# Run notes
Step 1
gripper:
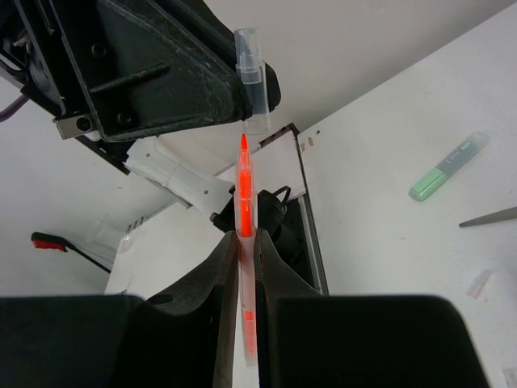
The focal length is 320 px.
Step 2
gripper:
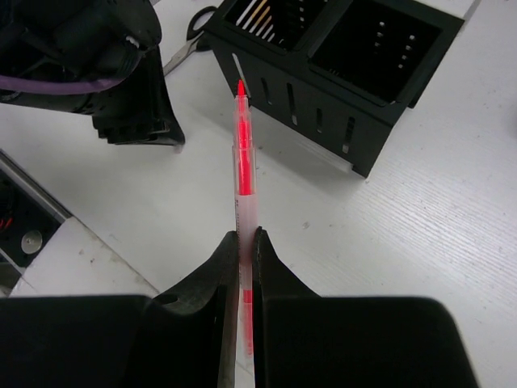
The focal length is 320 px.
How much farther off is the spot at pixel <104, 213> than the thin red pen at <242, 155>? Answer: 26.9 centimetres behind.
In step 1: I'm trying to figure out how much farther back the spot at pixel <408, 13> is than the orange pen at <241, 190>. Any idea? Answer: It's 42.2 centimetres farther away.
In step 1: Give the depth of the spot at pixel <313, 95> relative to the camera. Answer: The depth is 66.6 centimetres.
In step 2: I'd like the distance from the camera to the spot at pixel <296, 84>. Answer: I'd estimate 26.5 centimetres.
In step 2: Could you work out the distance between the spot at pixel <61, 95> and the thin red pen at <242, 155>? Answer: Just about 17.4 centimetres.
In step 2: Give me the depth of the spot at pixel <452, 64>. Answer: The spot at pixel <452, 64> sits about 37.0 centimetres away.
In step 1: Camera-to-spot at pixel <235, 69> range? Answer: Its depth is about 10.9 centimetres.
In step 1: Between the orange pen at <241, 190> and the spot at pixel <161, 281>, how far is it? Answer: Estimated: 63.1 centimetres.
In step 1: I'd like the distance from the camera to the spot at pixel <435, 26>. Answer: The camera is 56.9 centimetres from the spot at pixel <435, 26>.
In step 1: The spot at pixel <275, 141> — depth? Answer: Close to 71.9 centimetres.
